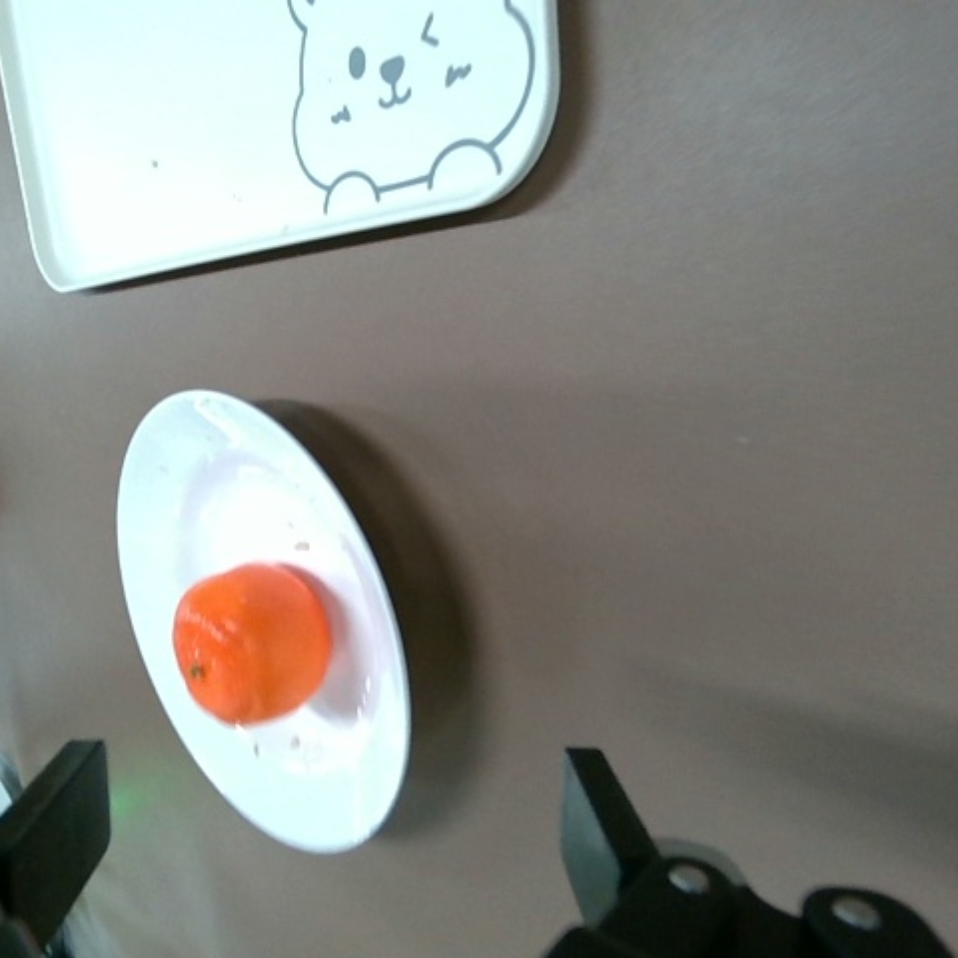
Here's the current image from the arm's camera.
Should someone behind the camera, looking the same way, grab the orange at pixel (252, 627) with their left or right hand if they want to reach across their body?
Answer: right
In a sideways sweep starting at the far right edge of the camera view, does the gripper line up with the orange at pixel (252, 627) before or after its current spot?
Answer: after
